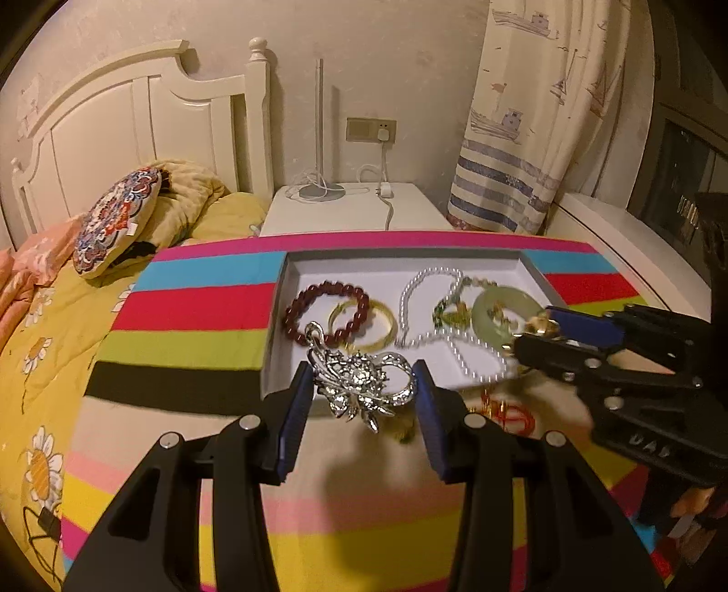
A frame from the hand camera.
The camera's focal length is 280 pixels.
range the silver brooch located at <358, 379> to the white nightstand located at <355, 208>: 72.7cm
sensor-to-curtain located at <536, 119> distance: 53.4cm
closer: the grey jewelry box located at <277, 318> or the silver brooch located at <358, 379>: the silver brooch
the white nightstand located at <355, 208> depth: 78.2cm
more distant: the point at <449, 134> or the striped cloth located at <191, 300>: the point at <449, 134>
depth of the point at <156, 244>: 57.2cm
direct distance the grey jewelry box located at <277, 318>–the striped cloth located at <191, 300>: 12.5cm
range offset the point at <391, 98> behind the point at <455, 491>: 63.4cm
